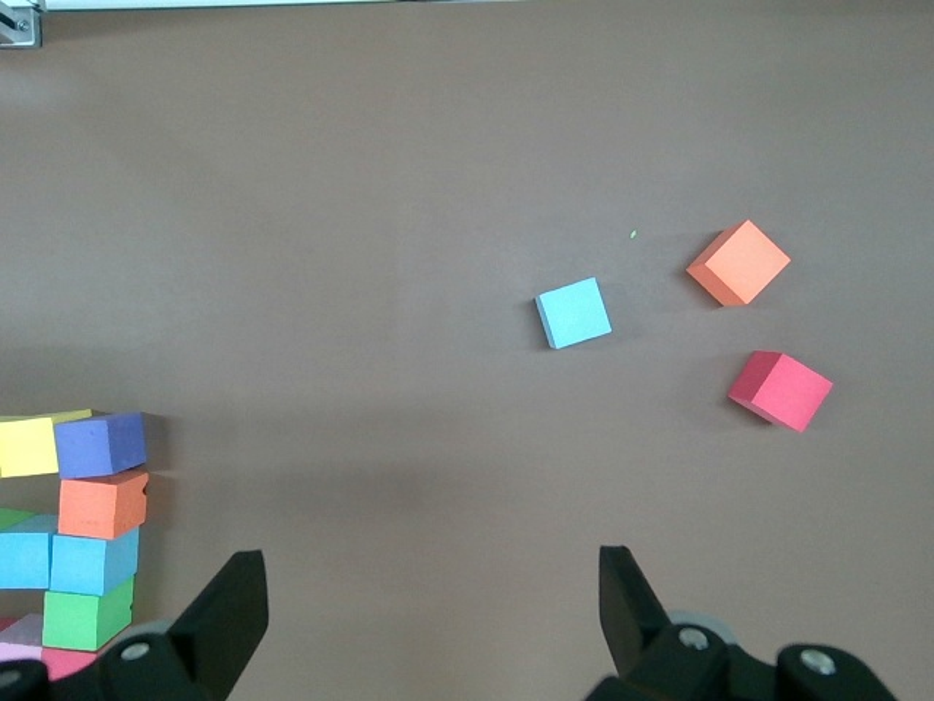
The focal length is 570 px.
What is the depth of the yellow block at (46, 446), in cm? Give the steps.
Real size ~ 6.3 cm
Edge pixels: (43, 415), (49, 473)
Apparent size = sqrt((49 - 43)**2 + (473 - 415)**2) = 58 px
Distance = focal length * real size / apparent size = 570 * 6.3 / 58 = 61.9 cm
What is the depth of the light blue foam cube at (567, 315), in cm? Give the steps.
Real size ~ 6.3 cm
Edge pixels: (544, 323), (604, 304)
Apparent size = sqrt((604 - 544)**2 + (323 - 304)**2) = 63 px
Distance = focal length * real size / apparent size = 570 * 6.3 / 63 = 57.0 cm
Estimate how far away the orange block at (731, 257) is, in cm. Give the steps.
Real size ~ 7.0 cm
Edge pixels: (713, 240), (764, 289)
Apparent size = sqrt((764 - 713)**2 + (289 - 240)**2) = 71 px
Distance = focal length * real size / apparent size = 570 * 7.0 / 71 = 56.2 cm
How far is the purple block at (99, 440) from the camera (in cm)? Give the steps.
Real size ~ 6.2 cm
Edge pixels: (97, 417), (104, 475)
Apparent size = sqrt((104 - 97)**2 + (475 - 417)**2) = 58 px
Distance = focal length * real size / apparent size = 570 * 6.2 / 58 = 60.9 cm
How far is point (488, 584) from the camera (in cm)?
64.7
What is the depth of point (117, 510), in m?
0.605
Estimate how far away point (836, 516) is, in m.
0.629
